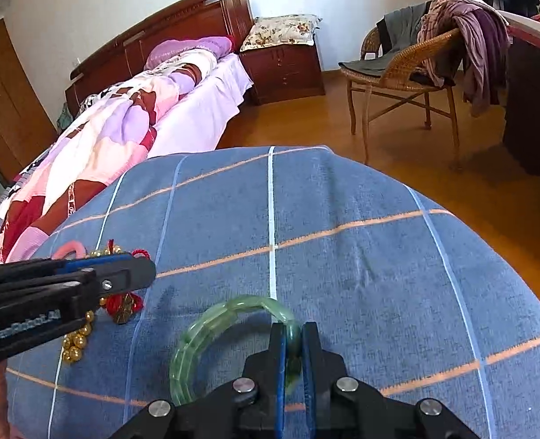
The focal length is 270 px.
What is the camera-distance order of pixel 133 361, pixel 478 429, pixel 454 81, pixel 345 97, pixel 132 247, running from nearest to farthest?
pixel 478 429
pixel 133 361
pixel 132 247
pixel 454 81
pixel 345 97

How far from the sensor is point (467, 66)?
1.914 feet

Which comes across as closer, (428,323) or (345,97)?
(428,323)

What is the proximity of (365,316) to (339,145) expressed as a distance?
1294 millimetres

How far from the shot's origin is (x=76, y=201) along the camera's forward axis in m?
0.543

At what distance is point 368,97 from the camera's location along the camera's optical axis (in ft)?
2.852

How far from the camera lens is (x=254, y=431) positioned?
0.059 metres

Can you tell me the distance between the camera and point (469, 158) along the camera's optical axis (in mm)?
1005

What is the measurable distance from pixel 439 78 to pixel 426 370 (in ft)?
3.262

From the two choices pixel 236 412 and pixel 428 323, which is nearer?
pixel 236 412

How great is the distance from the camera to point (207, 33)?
1641mm

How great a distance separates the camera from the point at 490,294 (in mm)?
94

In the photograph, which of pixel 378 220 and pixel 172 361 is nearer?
pixel 172 361

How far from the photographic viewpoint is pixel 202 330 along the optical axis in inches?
4.75

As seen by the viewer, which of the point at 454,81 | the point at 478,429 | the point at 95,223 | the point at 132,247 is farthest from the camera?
the point at 454,81

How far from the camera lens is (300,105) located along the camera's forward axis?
1777mm

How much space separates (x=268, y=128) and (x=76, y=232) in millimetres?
1510

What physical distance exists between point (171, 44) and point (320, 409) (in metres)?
2.217

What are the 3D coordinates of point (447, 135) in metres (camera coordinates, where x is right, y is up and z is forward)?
(0.896, 0.473, 1.148)

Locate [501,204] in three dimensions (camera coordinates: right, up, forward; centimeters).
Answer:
(90.6, 10.3, 79.6)

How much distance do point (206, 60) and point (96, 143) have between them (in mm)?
989

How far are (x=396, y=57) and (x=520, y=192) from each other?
0.778 metres

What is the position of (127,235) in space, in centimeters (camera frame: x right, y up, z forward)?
(-12.8, -1.0, 22.1)
